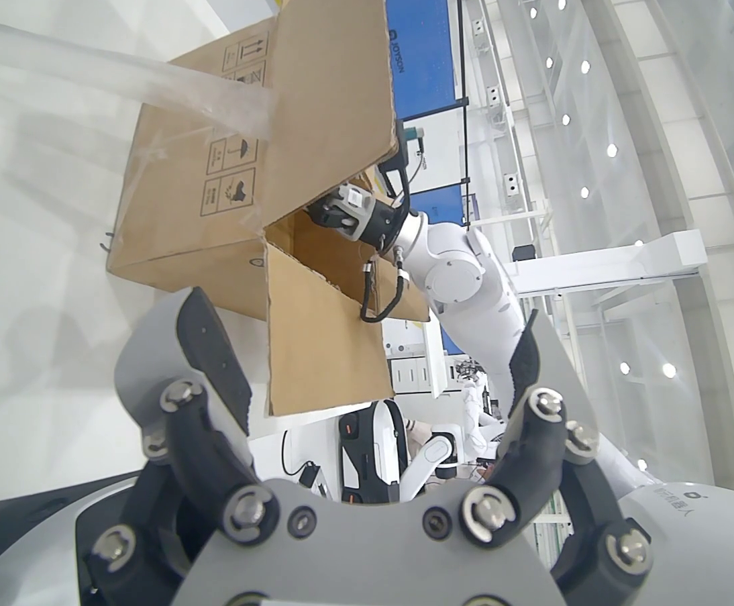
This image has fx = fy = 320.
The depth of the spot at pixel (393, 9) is 2.131 m.
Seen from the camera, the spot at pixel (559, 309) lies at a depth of 6.533 m.
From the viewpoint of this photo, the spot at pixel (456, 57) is 2.512 m away.
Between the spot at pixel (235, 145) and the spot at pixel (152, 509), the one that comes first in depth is the spot at pixel (152, 509).
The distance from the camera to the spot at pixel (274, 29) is 0.276 m.
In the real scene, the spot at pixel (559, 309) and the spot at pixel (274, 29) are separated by 7.478 m, point to point.
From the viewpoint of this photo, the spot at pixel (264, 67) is 0.267 m away.
